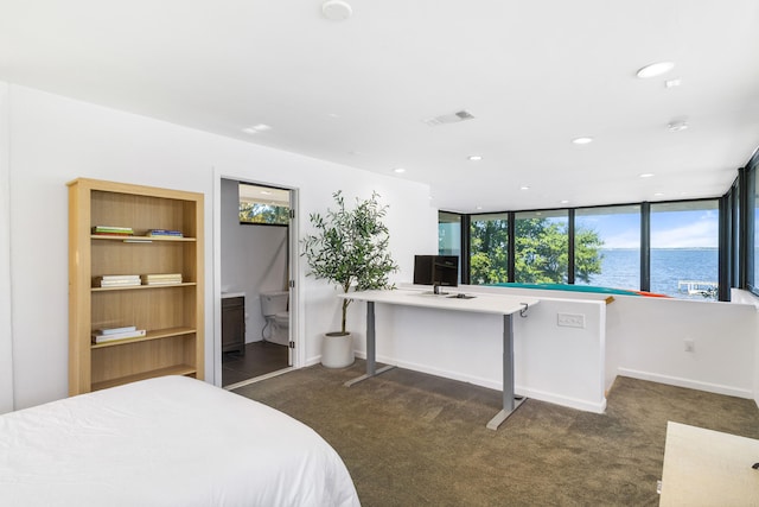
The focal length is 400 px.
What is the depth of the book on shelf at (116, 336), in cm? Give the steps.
Opposite edges: (93, 340), (146, 332)
True size ≈ 39.5 cm
Apparent size = √((146 - 93)² + (340 - 332)²) = 54 px
Depth = focal length × true size / apparent size = 400 × 39.5 / 54 = 292.6 cm
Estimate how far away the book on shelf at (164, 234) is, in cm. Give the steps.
Opposite edges: (146, 232), (182, 233)
True size ≈ 29.2 cm
Apparent size = √((182 - 146)² + (233 - 232)²) = 36 px
Depth = focal length × true size / apparent size = 400 × 29.2 / 36 = 324.4 cm
